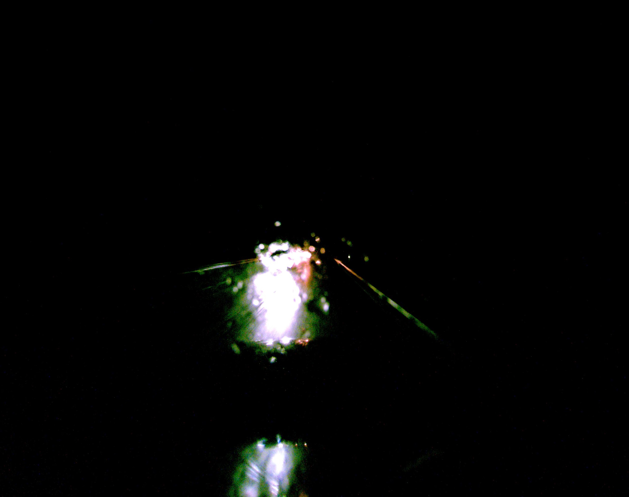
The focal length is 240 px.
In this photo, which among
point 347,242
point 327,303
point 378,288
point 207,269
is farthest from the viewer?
point 347,242

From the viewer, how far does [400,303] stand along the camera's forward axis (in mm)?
6075

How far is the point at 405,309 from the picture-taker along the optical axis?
5517 millimetres

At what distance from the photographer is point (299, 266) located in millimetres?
20028

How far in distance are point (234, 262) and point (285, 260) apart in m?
4.22

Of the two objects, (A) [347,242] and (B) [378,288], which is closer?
(B) [378,288]

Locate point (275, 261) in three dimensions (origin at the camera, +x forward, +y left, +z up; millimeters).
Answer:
(18887, 3521, -1118)

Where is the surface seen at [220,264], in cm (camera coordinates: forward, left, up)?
(1452, 605, -107)

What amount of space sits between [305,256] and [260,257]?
812 inches

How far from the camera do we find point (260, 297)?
7472 mm

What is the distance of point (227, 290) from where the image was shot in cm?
913

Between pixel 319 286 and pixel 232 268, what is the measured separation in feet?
29.3

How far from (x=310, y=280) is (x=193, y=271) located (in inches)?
217

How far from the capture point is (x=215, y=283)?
10.9 meters

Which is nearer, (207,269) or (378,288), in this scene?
(378,288)

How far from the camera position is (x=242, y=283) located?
35.5ft

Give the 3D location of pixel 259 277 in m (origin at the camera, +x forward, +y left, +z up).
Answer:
(13.02, 3.29, -1.64)

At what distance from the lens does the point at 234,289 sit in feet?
30.0

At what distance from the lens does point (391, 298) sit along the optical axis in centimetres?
661

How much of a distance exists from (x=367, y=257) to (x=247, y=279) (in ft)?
48.9

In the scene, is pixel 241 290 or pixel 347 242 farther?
pixel 347 242

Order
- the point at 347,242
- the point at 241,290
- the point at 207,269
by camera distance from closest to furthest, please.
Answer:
the point at 241,290, the point at 207,269, the point at 347,242

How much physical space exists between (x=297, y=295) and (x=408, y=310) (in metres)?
3.54
